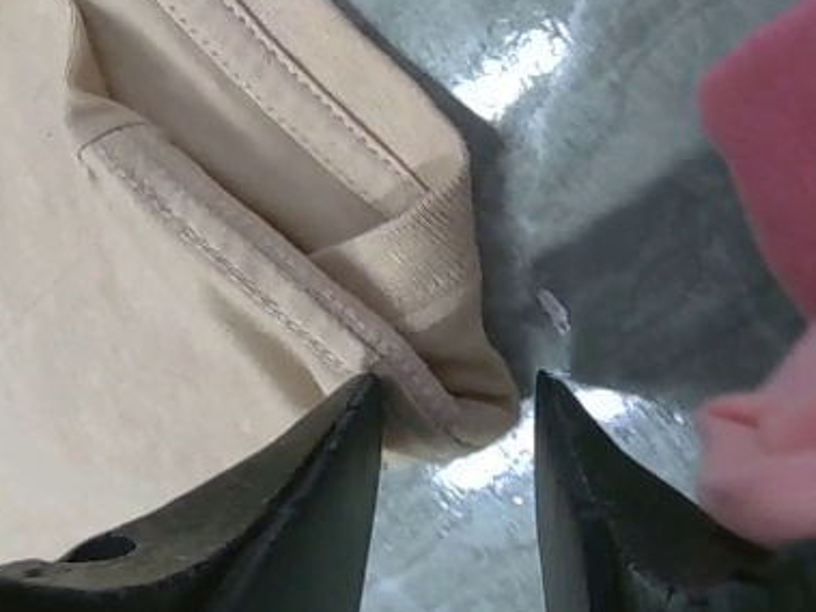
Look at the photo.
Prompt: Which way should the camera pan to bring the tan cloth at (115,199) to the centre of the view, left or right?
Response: left

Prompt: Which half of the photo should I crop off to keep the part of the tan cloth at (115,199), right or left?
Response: right

